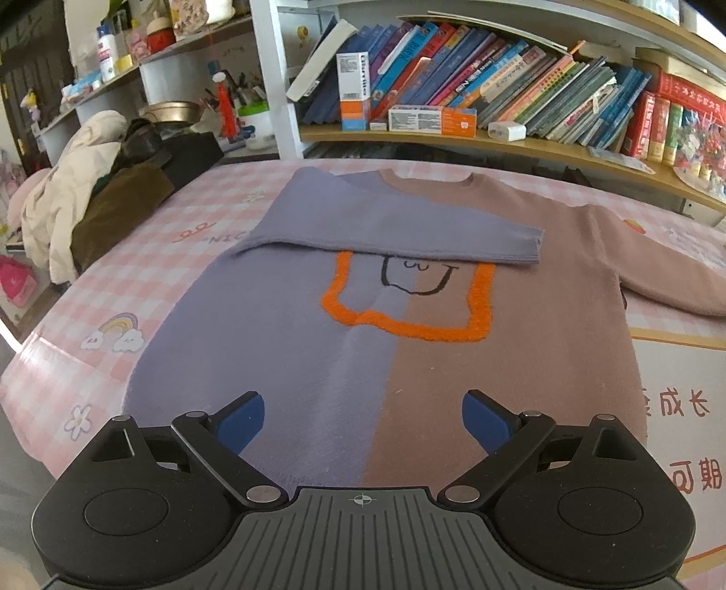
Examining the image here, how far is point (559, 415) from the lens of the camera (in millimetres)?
179

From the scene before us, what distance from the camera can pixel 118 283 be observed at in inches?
13.55

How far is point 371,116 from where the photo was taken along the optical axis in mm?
536

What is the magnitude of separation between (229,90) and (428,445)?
0.89 m

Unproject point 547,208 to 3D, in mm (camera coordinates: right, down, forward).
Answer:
(221, -126, 353)

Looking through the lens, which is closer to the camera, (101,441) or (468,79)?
(101,441)

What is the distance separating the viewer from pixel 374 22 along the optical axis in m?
0.55

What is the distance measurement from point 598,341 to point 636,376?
0.04 metres

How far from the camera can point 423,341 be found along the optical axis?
233 millimetres

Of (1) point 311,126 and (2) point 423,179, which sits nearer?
(2) point 423,179

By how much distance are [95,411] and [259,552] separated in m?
0.28

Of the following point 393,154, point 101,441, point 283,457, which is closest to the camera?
point 101,441

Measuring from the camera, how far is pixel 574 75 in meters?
0.38

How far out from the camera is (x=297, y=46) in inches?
20.44

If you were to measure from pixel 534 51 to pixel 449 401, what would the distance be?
0.57 meters

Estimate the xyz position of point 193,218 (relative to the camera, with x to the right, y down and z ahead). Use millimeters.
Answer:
(-250, -139, 438)

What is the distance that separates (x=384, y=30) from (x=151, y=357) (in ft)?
1.94

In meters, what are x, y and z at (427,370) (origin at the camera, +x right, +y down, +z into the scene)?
(0.041, 0.037, 0.216)

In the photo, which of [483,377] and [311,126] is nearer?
[483,377]

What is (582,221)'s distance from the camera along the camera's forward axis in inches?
13.06

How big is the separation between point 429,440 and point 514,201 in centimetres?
31.3

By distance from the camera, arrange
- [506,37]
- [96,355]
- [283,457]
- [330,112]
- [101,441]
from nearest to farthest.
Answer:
[101,441], [283,457], [96,355], [506,37], [330,112]

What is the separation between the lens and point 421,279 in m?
0.28
